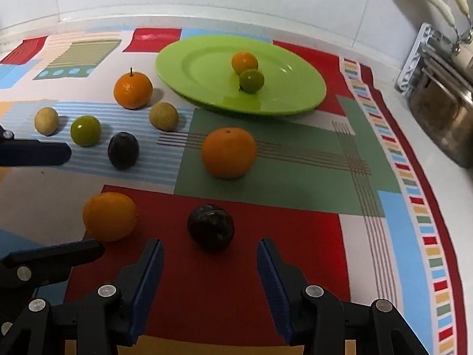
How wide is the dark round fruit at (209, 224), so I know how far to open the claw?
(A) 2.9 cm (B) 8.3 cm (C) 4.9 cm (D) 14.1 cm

A

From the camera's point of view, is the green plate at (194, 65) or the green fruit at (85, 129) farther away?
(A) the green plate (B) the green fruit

A

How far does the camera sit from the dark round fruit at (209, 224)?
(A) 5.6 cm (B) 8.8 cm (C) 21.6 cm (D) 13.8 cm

D

